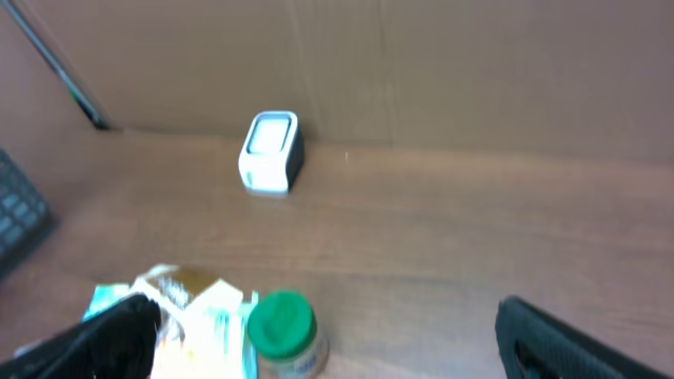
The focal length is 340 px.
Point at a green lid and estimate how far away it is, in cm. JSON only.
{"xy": [281, 320], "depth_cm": 33.2}
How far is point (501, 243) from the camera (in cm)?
44.1
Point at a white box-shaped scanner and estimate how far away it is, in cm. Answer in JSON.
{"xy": [272, 152], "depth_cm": 56.8}
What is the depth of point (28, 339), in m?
0.472
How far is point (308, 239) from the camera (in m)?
0.506
